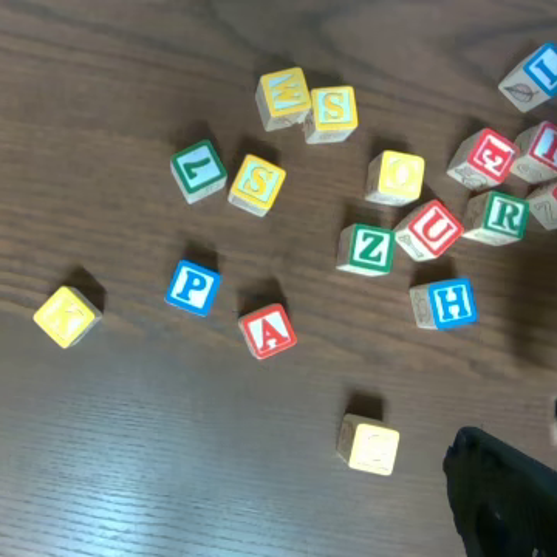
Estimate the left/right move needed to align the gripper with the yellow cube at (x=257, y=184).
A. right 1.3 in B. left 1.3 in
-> A
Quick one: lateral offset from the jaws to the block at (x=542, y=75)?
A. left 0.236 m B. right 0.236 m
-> B
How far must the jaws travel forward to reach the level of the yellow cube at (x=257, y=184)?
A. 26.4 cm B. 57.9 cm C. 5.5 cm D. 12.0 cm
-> A
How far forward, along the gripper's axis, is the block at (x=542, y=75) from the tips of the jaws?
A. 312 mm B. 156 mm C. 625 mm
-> A
